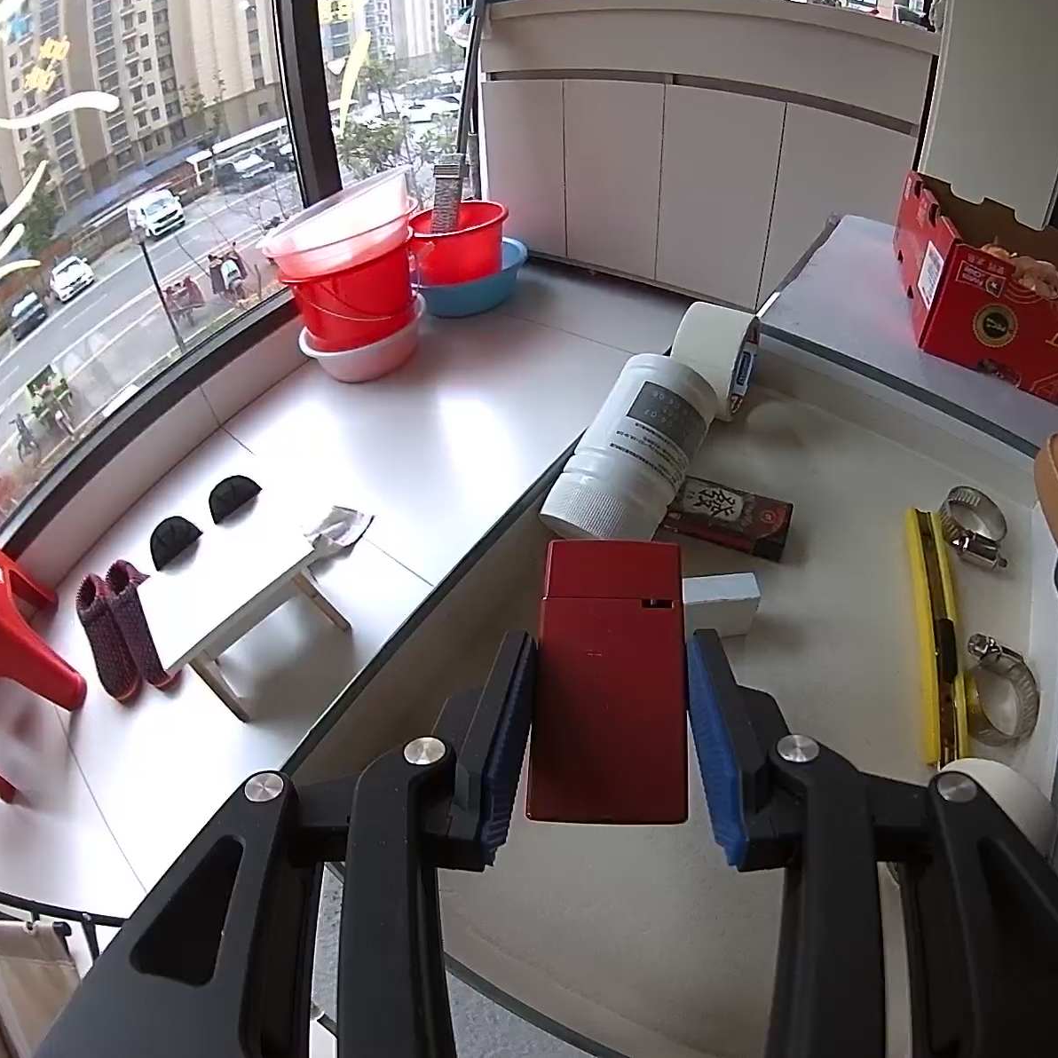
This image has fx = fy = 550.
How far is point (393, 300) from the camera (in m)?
1.107
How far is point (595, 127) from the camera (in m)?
1.114
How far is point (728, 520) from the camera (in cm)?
20.1
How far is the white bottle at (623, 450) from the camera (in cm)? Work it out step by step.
Real size ≈ 3.6 cm
Edge pixels: (587, 429), (680, 483)
Apparent size = sqrt((680 - 587)^2 + (483 - 429)^2) = 108 px
Depth = focal length * real size / apparent size = 550 * 3.6 / 108 = 18.3 cm
